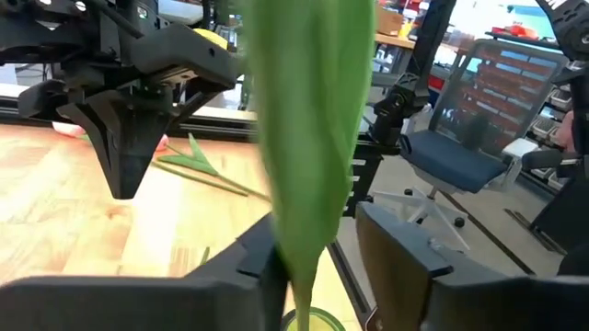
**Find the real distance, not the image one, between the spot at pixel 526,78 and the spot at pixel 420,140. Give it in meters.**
~0.57 metres

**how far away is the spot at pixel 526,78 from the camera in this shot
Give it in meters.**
~1.47 metres

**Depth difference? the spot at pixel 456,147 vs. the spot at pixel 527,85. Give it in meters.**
~0.26 metres

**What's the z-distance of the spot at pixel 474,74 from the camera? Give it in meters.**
~1.66 metres

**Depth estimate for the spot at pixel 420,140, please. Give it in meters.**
~1.71 metres

